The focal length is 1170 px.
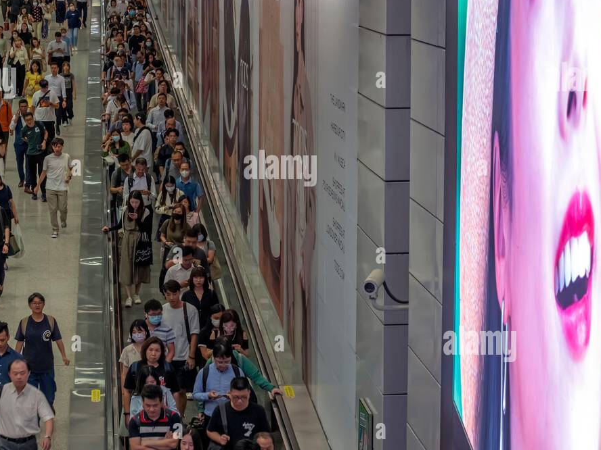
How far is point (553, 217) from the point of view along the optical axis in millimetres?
3865

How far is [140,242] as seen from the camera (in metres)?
12.8

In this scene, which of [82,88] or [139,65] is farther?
[82,88]

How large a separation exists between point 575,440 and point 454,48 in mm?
2403

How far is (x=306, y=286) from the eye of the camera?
34.9 ft

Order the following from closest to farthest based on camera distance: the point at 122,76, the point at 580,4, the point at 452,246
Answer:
the point at 580,4, the point at 452,246, the point at 122,76

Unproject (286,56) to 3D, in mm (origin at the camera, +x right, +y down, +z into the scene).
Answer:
(-136, -1661, 11459)

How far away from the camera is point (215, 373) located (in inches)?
346

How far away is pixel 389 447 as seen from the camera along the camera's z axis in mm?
7394

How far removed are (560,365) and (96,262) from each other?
10.1 meters

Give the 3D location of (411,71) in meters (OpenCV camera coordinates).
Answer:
(0.64, -0.88, 6.69)

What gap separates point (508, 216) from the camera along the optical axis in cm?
440

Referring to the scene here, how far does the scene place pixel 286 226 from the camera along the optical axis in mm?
11674

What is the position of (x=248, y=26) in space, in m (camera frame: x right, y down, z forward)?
(-0.66, -2.51, 14.71)

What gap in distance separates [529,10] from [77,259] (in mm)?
11175

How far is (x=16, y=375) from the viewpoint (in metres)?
8.09

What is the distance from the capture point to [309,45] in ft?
33.3

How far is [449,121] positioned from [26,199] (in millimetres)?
12659

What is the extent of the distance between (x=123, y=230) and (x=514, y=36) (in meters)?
9.18

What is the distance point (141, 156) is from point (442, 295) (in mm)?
9834

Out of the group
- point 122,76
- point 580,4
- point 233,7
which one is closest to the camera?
point 580,4

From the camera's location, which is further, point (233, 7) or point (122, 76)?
point (122, 76)
